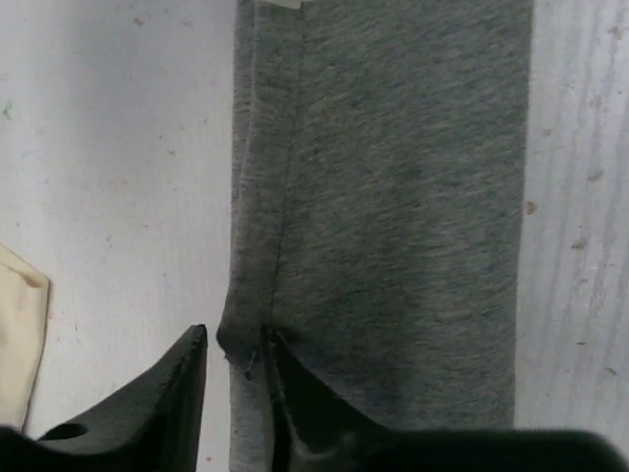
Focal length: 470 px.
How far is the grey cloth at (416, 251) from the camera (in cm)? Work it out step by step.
Physical size: about 8.3 cm
Edges: (232, 243), (517, 256)
Size in pixels = sqrt((517 - 232)^2 + (256 - 243)^2) = 285 px
Distance = focal length * physical size / size in pixels = 470 * 8.3 / 285 = 13.7 cm
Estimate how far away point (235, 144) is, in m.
0.149
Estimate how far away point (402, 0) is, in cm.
12.0
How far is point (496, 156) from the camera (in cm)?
12.1
